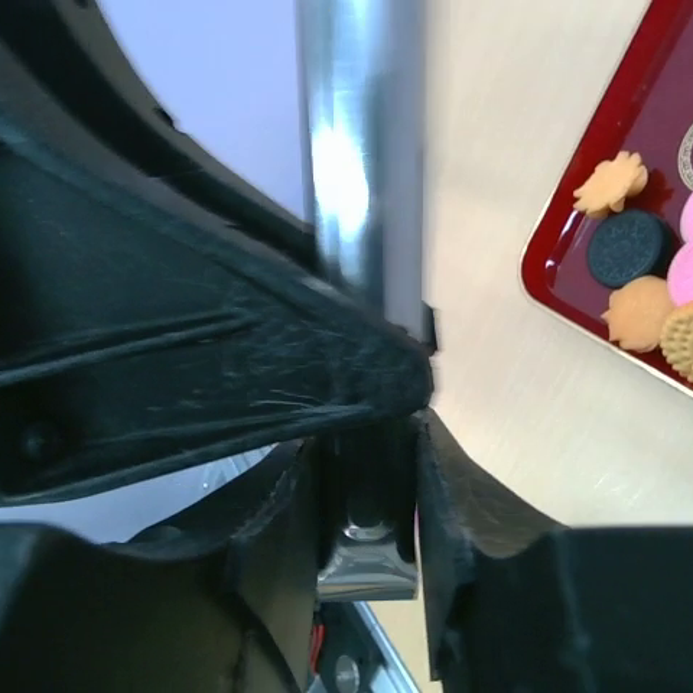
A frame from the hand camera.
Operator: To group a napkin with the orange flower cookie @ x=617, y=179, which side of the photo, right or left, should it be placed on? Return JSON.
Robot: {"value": "right"}
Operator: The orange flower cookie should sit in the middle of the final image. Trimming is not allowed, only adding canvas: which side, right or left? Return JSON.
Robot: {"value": "right"}
